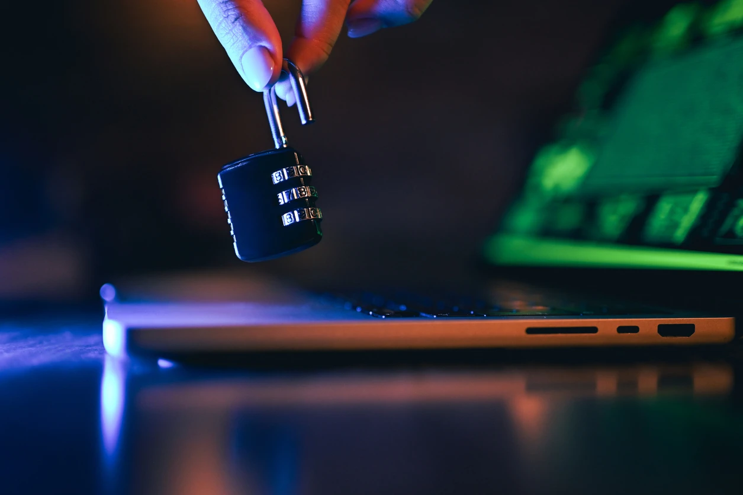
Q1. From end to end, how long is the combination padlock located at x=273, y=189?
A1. 7.0 cm.

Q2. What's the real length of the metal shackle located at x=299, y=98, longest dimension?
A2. 3.2 cm.

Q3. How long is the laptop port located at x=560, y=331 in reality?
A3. 2.5 cm.

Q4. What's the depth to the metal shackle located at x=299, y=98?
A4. 26.8 cm.

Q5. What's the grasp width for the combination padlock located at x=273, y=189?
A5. 3.5 cm.

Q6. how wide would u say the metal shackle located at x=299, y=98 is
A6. 1.9 cm.

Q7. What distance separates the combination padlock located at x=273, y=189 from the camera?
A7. 25.3 cm.

